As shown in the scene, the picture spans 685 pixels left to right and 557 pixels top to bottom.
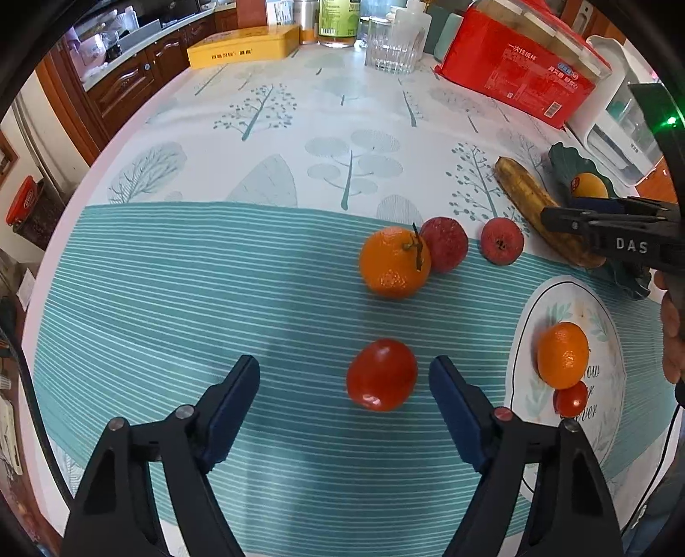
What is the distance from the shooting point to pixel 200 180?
180 millimetres

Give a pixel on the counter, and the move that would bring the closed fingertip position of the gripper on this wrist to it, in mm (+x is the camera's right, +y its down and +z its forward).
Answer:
[257, 129], offset (-79, -187, 76)

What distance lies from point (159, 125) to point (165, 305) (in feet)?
0.799

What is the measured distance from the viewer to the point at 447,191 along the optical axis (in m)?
0.192

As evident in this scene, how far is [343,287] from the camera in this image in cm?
15.5

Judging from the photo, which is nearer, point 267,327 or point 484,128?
point 267,327

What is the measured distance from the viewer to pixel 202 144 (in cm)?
19.7

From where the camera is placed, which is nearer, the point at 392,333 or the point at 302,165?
the point at 392,333

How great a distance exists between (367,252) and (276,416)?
100 millimetres

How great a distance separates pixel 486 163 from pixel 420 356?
20.8 centimetres

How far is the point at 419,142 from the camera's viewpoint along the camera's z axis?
0.701 ft

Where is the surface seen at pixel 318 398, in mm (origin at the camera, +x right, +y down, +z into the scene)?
(-12, 58, 132)

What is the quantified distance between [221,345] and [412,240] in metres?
0.119

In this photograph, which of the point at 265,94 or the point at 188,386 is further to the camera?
the point at 265,94

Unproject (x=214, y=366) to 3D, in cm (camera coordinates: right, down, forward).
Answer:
(-7.1, 4.3, 13.3)

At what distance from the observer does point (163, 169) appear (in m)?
0.185

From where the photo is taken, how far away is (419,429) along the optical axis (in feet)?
0.422

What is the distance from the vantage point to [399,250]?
129 millimetres
